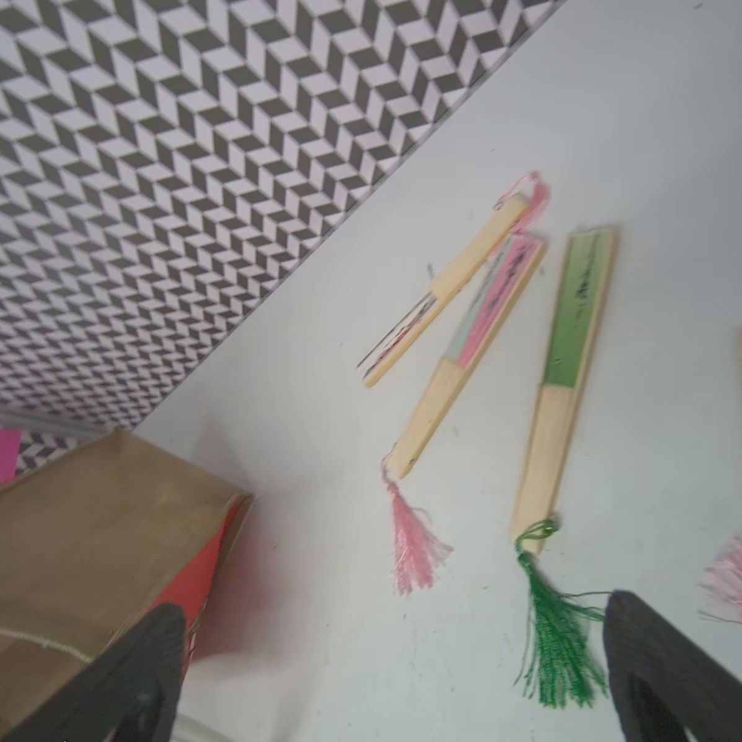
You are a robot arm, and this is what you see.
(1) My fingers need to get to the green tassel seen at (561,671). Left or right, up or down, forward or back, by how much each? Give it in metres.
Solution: Should be 0.121 m right, 0.155 m down and 0.079 m forward.
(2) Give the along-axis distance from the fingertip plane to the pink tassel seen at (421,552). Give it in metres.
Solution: 0.163 m ahead.
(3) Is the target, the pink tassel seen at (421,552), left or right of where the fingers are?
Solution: The pink tassel seen at (421,552)? right.
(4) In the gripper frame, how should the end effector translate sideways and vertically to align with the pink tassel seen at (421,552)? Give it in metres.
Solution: To line the gripper up with the pink tassel seen at (421,552) in its own frame, it should move 0.056 m right and 0.162 m down.
